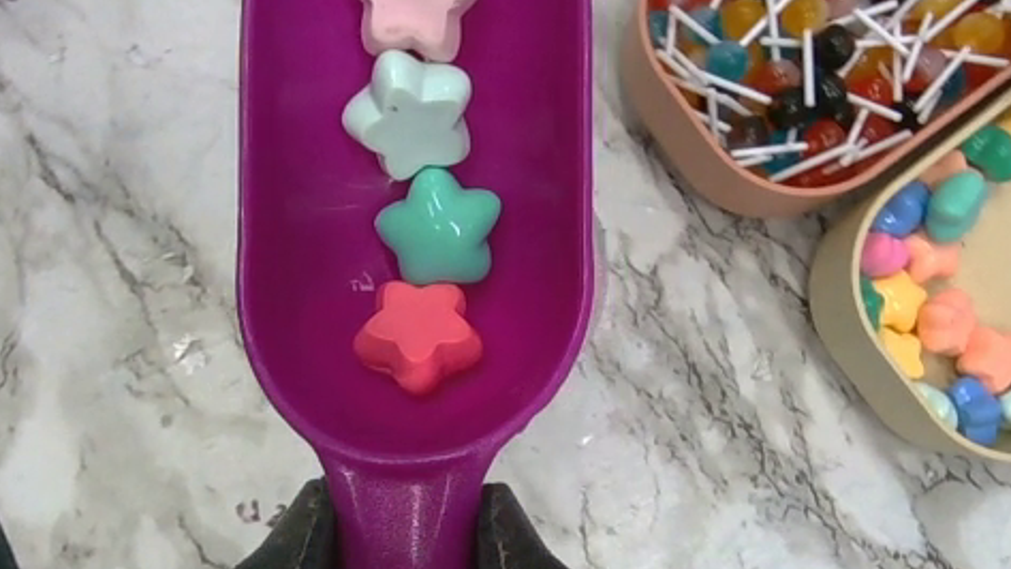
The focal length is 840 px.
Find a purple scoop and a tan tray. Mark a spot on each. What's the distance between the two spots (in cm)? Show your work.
Purple scoop: at (402, 456), depth ~ 12.7 cm
Tan tray: at (678, 129), depth ~ 27.6 cm
Gap across the image ~ 12.6 cm
Depth gap = 27.6 - 12.7 = 14.9 cm
Distance = sqrt(gap across the image**2 + depth gap**2) = sqrt(12.6**2 + 14.9**2) = 19.5 cm
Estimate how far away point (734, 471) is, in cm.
30.4
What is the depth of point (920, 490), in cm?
30.4
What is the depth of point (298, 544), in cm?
11.1
